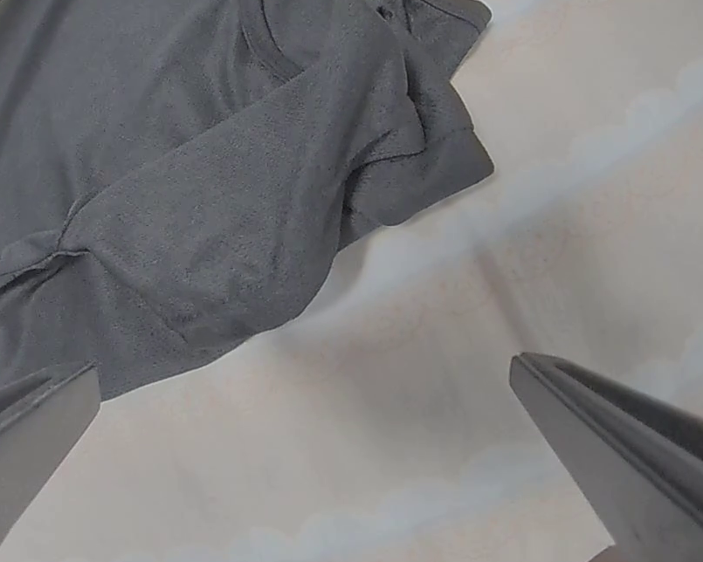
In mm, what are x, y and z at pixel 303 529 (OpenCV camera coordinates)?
(-14, 87, 156)

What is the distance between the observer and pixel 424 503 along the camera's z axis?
5.90 inches

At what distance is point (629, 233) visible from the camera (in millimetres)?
146

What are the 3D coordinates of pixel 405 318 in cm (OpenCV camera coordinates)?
(1.8, 1.3, 15.9)

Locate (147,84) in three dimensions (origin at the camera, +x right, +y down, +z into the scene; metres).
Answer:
(-0.102, -0.094, 0.195)

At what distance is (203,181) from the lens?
0.535 feet

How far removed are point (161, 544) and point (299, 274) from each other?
0.12 metres

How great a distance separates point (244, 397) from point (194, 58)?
6.07 inches

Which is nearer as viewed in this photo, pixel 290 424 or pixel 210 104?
pixel 290 424

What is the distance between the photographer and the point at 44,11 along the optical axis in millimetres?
221

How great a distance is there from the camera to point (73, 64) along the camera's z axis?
0.690ft

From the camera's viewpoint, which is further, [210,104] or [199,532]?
[210,104]

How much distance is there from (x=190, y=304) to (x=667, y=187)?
169 mm

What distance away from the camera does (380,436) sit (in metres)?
0.15

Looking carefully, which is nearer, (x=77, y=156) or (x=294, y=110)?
(x=294, y=110)

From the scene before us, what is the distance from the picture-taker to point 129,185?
163 millimetres

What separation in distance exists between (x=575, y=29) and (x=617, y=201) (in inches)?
2.91

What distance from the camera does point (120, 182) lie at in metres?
0.16

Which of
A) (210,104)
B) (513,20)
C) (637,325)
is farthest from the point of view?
(210,104)

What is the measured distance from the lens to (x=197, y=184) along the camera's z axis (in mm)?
163

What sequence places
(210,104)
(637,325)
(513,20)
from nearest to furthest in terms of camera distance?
(637,325), (513,20), (210,104)

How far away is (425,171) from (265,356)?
0.09 m

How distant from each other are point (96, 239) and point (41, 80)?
15.0cm
